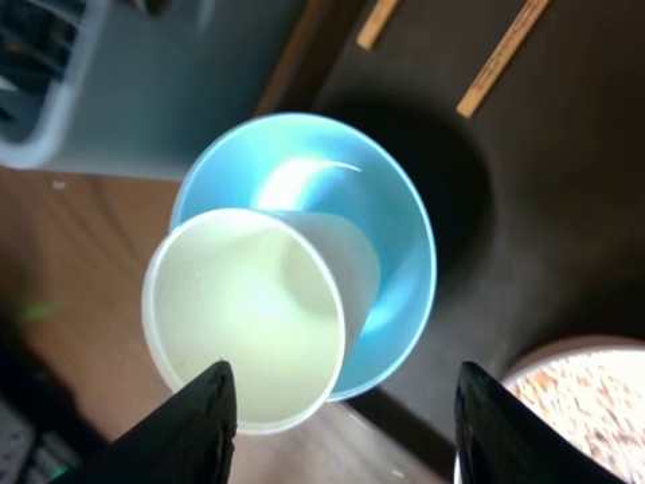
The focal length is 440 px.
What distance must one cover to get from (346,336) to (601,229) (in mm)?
124

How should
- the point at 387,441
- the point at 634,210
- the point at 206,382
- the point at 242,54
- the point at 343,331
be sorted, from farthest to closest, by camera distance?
the point at 387,441 → the point at 242,54 → the point at 634,210 → the point at 343,331 → the point at 206,382

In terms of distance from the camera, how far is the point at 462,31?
18.6 centimetres

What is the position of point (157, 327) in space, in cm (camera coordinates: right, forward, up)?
(-5.7, 15.5, -3.0)

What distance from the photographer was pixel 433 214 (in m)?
0.201

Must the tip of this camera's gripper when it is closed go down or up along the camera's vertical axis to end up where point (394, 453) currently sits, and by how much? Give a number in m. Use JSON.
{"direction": "down", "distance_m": 0.077}

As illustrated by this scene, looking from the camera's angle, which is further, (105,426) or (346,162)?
(105,426)

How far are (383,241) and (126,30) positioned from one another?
0.133m

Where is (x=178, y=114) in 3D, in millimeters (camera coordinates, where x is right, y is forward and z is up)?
(-62, 189, 55)

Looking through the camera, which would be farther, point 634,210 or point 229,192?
point 229,192

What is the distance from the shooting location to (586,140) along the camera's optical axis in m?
0.174

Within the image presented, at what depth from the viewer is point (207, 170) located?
0.628 feet

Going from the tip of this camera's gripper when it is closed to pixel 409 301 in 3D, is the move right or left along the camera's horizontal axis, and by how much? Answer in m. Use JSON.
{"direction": "right", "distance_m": 0.033}

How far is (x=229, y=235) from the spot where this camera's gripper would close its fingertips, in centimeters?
8.1

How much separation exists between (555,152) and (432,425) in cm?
14.1

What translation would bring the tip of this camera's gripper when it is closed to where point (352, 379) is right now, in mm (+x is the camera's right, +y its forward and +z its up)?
(9, 87, -23)

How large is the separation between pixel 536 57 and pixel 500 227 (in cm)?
7.3

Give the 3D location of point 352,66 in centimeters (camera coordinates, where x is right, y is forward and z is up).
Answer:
(1.4, 20.5, 8.3)

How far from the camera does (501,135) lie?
186 millimetres

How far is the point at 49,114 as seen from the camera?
150 millimetres

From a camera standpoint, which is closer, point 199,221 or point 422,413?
point 199,221

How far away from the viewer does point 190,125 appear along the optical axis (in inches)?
7.84

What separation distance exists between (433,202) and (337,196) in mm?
46

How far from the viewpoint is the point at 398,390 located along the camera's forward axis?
0.219m

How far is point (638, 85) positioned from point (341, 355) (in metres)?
0.156

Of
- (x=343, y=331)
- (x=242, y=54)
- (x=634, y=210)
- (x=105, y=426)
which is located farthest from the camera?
(x=105, y=426)

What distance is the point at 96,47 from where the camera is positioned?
0.468 feet
